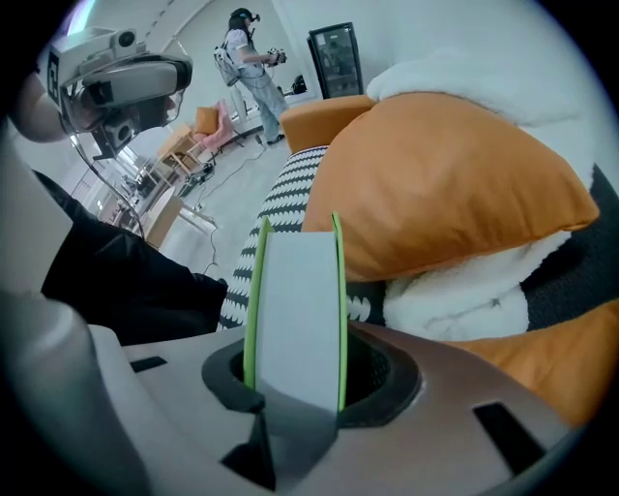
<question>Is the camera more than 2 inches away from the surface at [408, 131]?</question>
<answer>Yes.</answer>
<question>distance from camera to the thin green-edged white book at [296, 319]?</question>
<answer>3.0 inches.</answer>
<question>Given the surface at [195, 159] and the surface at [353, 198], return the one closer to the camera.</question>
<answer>The surface at [353, 198].</answer>
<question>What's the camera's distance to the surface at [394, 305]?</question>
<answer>7.8 inches.</answer>
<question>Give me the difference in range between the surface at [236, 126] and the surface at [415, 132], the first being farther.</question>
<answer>72.2 inches.</answer>
